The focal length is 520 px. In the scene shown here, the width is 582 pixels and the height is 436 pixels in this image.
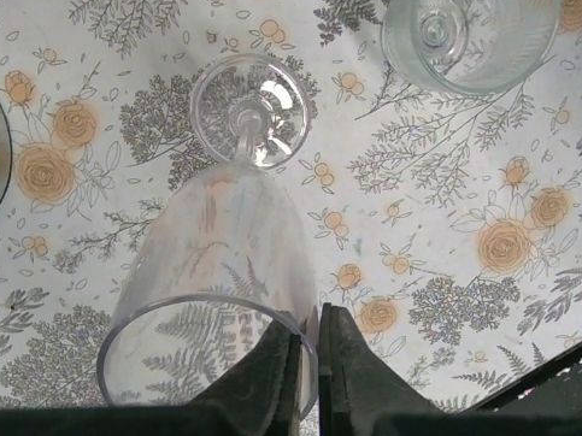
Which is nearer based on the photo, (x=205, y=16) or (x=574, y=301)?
(x=205, y=16)

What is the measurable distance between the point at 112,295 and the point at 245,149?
0.145m

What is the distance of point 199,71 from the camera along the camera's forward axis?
1.128ft

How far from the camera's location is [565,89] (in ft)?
1.128

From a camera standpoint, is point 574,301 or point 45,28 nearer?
point 45,28

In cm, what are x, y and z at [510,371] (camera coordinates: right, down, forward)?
(17.7, 12.3, 39.8)

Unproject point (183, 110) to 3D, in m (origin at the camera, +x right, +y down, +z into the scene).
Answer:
(-0.069, -0.070, 0.350)

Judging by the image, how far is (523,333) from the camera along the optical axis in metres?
0.389

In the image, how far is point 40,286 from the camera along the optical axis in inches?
15.02

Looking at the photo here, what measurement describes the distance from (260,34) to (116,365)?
257 millimetres

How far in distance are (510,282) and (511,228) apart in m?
0.043

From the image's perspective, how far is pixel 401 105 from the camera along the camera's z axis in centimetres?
34.8

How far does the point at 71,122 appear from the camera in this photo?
0.353 m

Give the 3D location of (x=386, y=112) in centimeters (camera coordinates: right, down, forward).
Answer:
(6.4, -7.0, 34.9)

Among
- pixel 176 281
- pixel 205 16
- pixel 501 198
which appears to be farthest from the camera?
pixel 501 198

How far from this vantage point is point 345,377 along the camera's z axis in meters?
0.089

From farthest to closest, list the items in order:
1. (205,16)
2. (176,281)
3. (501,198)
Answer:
1. (501,198)
2. (205,16)
3. (176,281)

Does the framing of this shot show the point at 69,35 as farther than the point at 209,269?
Yes

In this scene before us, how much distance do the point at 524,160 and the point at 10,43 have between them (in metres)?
0.346

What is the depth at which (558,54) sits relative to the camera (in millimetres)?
338

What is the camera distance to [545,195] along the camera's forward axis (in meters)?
0.362

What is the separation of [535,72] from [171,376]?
1.028 ft

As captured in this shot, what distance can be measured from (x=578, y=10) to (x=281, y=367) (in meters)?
0.344
